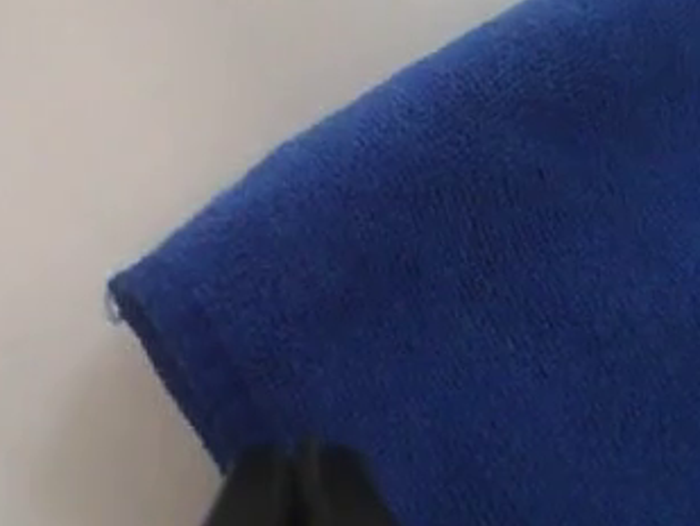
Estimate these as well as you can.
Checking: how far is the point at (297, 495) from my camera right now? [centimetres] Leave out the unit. 10.3
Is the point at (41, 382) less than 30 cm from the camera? Yes
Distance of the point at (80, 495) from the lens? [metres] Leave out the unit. 0.152
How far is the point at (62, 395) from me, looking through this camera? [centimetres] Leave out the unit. 15.4
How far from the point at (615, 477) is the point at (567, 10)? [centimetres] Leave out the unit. 6.7
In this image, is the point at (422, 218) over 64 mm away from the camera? Yes
